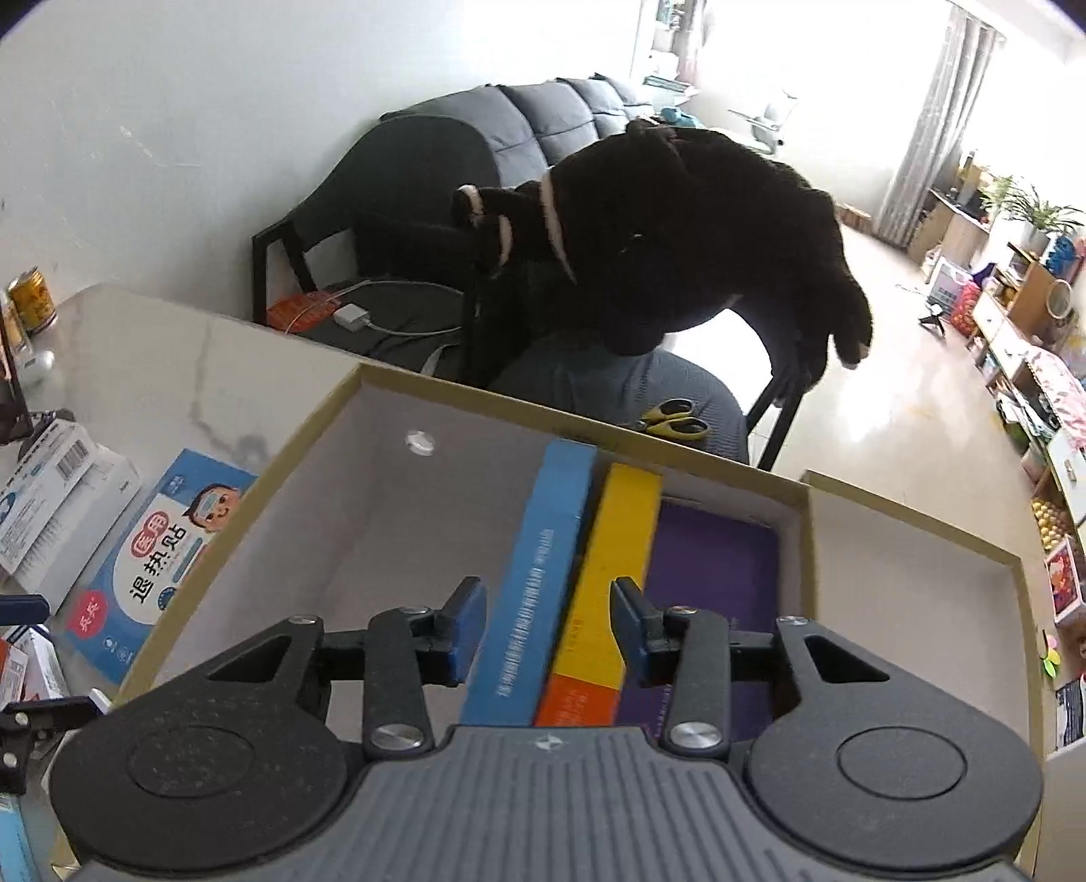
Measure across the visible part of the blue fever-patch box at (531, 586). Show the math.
Physical size ≈ 2.6 cm
Edge pixels: (502, 578), (567, 596)
Size in the image = √((567 − 502)² + (596 − 578)²) = 67 px
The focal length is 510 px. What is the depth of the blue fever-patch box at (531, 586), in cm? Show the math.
Distance = focal length × physical size ÷ size in the image = 510 × 2.6 ÷ 67 = 19.8 cm
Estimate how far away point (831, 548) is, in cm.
32.5
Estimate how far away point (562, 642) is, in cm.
18.3
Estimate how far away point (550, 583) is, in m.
0.190
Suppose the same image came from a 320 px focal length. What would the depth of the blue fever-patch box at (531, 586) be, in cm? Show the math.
Distance = focal length × physical size ÷ size in the image = 320 × 2.6 ÷ 67 = 12.4 cm
